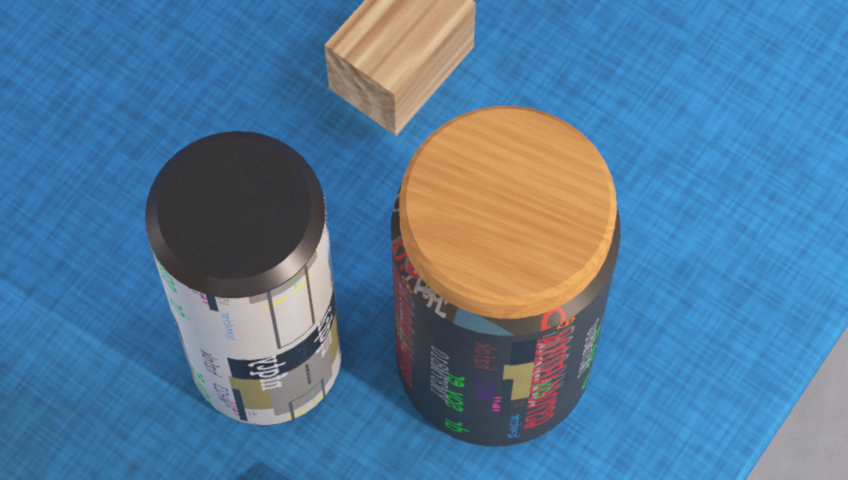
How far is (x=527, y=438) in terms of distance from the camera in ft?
2.335

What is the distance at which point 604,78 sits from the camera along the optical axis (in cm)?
77.4

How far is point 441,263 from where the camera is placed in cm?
59.6

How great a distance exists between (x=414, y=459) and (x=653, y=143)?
0.486 ft

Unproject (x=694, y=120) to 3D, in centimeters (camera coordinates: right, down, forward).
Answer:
(10.0, -4.4, 76.7)

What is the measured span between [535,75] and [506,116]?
0.164 m

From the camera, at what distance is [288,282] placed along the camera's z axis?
1.990ft

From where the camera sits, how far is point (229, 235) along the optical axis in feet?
1.986

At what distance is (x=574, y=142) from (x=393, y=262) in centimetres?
6.7

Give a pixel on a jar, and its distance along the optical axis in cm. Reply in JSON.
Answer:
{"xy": [501, 273], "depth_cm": 59.5}

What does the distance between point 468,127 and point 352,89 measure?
0.497 ft

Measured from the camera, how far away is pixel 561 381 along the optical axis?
668mm

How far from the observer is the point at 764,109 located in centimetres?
76.9

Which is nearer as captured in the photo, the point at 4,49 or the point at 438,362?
the point at 438,362

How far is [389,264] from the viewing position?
74.6 cm

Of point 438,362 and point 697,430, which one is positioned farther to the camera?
point 697,430

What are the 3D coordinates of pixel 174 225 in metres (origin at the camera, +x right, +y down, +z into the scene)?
(-0.073, -0.004, 0.607)

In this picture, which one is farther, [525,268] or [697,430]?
[697,430]
